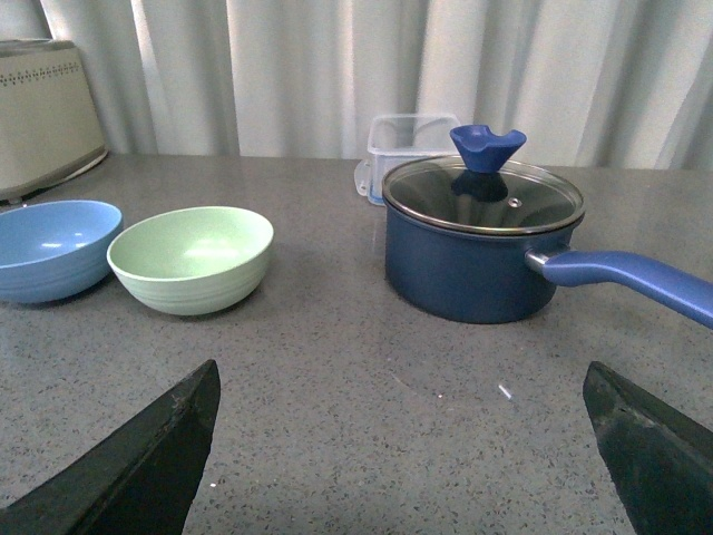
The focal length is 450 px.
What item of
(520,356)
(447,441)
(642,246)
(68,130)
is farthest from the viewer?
(68,130)

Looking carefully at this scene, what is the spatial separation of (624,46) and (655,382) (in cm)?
56.8

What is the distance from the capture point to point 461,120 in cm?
71.2

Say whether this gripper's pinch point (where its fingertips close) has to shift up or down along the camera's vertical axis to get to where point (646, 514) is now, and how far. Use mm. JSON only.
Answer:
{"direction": "down", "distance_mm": 22}

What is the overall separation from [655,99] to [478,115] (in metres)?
0.272

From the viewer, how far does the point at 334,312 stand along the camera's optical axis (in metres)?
0.384

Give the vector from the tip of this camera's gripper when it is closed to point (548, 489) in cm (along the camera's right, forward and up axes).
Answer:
(9.8, 14.2, -9.7)

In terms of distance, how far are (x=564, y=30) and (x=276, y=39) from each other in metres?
0.429

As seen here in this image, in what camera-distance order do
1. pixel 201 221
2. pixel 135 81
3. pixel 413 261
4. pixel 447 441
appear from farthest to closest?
pixel 135 81 > pixel 201 221 > pixel 413 261 > pixel 447 441

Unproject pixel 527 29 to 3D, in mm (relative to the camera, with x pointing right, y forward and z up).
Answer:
(254, 655, 363)

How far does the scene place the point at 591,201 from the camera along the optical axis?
61.0cm

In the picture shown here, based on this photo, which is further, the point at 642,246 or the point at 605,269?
the point at 642,246

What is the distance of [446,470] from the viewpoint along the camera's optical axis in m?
0.253

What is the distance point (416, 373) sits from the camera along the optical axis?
320 millimetres

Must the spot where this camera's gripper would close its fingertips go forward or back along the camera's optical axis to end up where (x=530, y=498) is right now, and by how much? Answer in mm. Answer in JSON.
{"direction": "forward", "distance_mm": 138}

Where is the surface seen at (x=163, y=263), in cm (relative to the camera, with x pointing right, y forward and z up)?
(-18.1, 41.3, 0.9)

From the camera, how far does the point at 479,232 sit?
323 mm

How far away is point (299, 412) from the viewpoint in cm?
28.8

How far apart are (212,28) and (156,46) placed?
0.299 ft

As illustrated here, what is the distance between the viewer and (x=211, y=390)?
0.095m

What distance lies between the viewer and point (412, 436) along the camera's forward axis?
0.273 meters

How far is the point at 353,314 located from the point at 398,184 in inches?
4.73

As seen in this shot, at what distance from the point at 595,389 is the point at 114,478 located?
94mm

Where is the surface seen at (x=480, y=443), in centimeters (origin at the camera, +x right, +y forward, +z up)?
(7.5, 26.9, -10.4)

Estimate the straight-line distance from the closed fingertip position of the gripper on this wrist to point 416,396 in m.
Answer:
0.213

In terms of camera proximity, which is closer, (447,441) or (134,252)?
(447,441)

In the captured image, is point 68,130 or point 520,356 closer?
point 520,356
